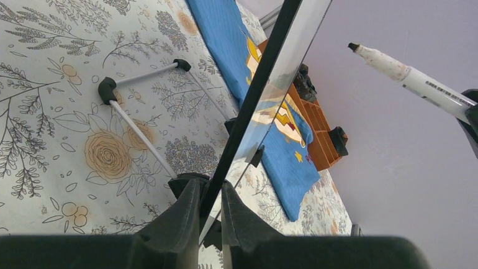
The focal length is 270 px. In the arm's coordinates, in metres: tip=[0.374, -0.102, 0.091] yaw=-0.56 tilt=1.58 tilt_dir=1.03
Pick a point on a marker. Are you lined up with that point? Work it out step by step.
Marker: at (416, 82)
Where the gripper would land if lowered straight down: (124, 226)
Gap right in the picture ~ 0.033 m
Gap up in the picture ~ 0.032 m
Picture right, in the arm's axes = (cos(yaw), sin(yaw)) = (cos(-0.56), sin(-0.56)) = (0.847, -0.531)
Picture up, in the arm's axes = (-sin(yaw), cos(yaw)) = (0.531, 0.847)
Move = gap right * picture right + gap up * picture up = 0.033 * (0.847, -0.531) + 0.032 * (0.531, 0.847) = (0.045, 0.010) m
Goal = tip + move = (0.374, -0.102) + (0.045, 0.010) = (0.419, -0.092) m
Length of the move = sqrt(0.045**2 + 0.010**2) = 0.046 m
Lined up (within 0.02 m)? 0.046 >= 0.02, so no
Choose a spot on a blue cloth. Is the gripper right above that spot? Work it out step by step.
Blue cloth: at (290, 168)
Where the gripper would land if lowered straight down: (124, 226)
Gap right in the picture ~ 0.288 m
Gap up in the picture ~ 0.214 m
Picture right, in the arm's axes = (cos(yaw), sin(yaw)) = (cos(-0.56), sin(-0.56)) = (0.847, -0.531)
Picture up, in the arm's axes = (-sin(yaw), cos(yaw)) = (0.531, 0.847)
Move = gap right * picture right + gap up * picture up = 0.288 * (0.847, -0.531) + 0.214 * (0.531, 0.847) = (0.358, 0.028) m
Goal = tip + move = (0.374, -0.102) + (0.358, 0.028) = (0.732, -0.074) m
Length of the move = sqrt(0.358**2 + 0.028**2) = 0.359 m
Lined up (within 0.02 m)? 0.359 >= 0.02, so no
